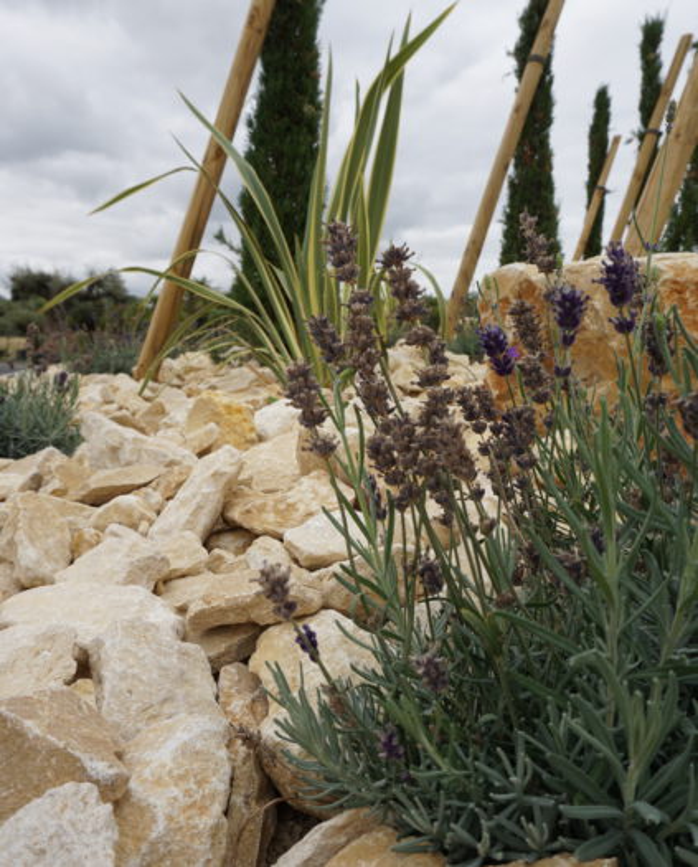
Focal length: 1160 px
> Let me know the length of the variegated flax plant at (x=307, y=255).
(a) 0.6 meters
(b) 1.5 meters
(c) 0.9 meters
c
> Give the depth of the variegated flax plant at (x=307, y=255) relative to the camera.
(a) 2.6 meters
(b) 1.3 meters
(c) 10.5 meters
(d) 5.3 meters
a
